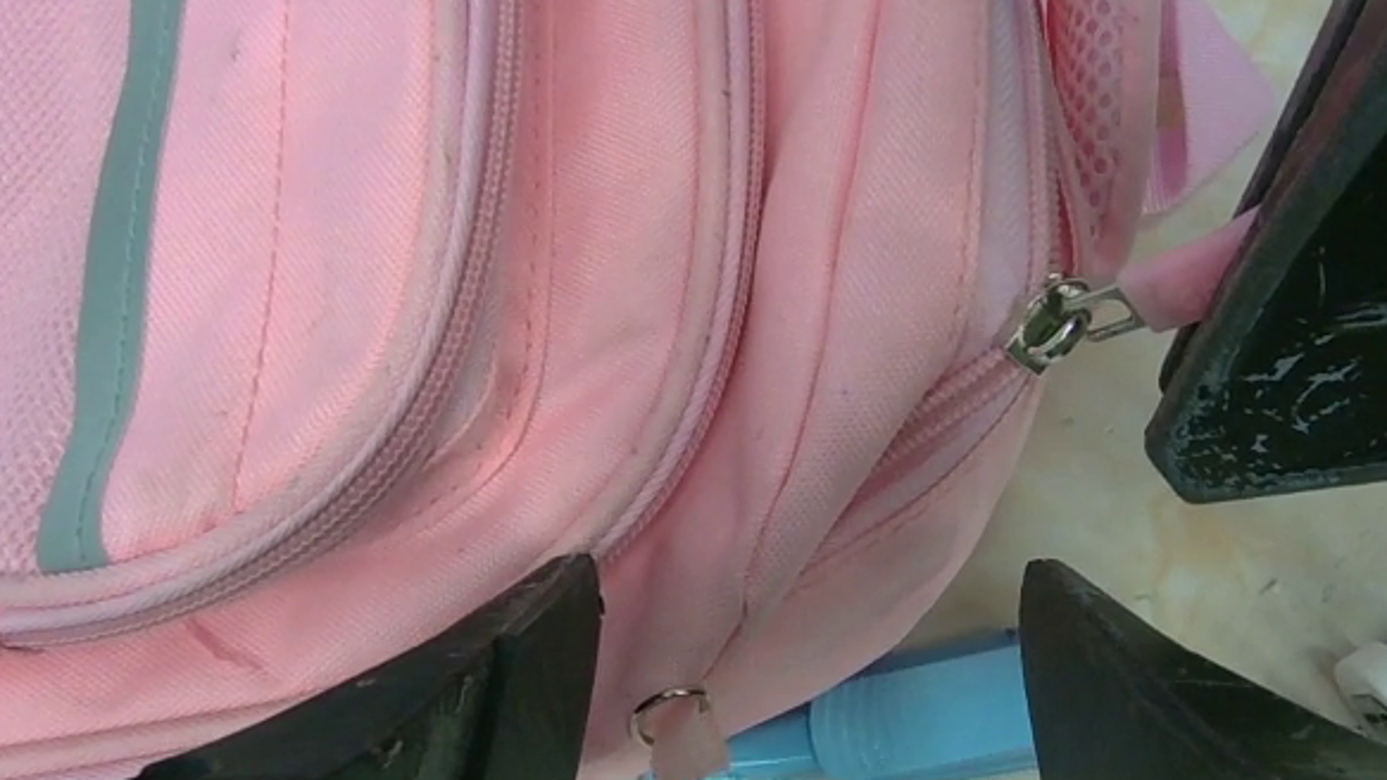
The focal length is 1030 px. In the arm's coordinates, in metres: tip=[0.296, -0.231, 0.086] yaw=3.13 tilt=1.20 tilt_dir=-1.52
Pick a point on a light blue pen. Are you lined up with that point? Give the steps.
Light blue pen: at (881, 726)
Going straight down, the gripper lands at: (799, 587)
Gap right in the image ≈ 0.006 m
Gap up in the image ≈ -0.016 m
Image right, in the arm's axes = (cos(yaw), sin(yaw)) = (cos(3.13), sin(3.13)) = (-1.000, 0.012)
Image up, in the arm's axes = (-sin(yaw), cos(yaw)) = (-0.012, -1.000)
Move = gap right × image right + gap up × image up = 0.006 × (-1.000, 0.012) + (-0.016) × (-0.012, -1.000) = (-0.006, 0.016) m
New position = tip + move = (0.296, -0.231) + (-0.006, 0.016) = (0.290, -0.215) m
Distance to move = √((-0.006)² + 0.016²) = 0.017 m
Lined up (within 0.02 m)? 0.017 < 0.02, so yes
